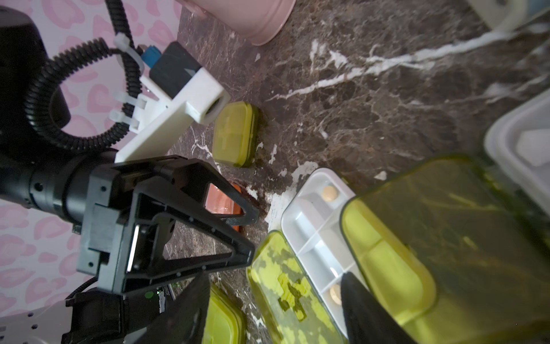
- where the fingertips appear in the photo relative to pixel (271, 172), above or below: below
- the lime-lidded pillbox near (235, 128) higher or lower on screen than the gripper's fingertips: higher
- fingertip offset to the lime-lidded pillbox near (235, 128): 0.044 m to the left, then 0.032 m up, then 0.152 m forward
